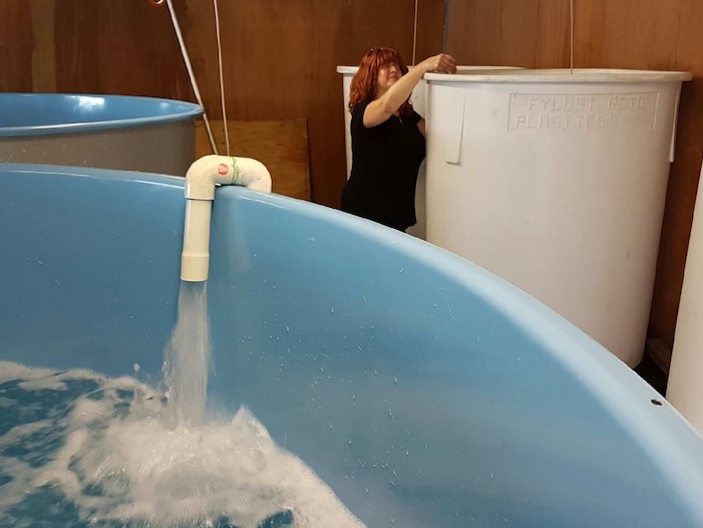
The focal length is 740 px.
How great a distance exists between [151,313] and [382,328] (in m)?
0.52

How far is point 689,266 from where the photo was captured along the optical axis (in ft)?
3.35

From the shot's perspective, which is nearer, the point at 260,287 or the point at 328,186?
the point at 260,287

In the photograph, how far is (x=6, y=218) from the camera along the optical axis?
118cm

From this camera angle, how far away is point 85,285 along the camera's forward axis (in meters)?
1.18

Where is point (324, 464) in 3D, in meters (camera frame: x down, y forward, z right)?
(0.24, 0.90, -0.03)

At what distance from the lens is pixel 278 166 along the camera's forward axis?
271cm

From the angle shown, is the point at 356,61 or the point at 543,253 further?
the point at 356,61

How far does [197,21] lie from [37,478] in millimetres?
1949

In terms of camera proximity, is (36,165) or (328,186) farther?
(328,186)

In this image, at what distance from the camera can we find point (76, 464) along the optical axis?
981 mm

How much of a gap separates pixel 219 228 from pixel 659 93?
89 cm

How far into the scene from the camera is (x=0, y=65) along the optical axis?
7.78 feet

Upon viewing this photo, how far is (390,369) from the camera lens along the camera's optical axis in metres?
0.74

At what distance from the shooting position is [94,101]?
6.23 feet

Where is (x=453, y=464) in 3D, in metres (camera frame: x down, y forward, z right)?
(0.17, 0.63, 0.09)

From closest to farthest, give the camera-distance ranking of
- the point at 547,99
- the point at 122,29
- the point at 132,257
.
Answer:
1. the point at 132,257
2. the point at 547,99
3. the point at 122,29

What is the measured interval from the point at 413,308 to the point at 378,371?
0.33 ft

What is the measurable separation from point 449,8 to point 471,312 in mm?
2383

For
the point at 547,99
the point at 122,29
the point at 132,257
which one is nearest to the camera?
the point at 132,257

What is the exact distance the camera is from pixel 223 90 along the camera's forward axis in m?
2.45

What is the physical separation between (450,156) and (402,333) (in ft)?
2.79

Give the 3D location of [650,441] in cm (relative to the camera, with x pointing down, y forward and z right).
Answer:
(10, 42, 17)
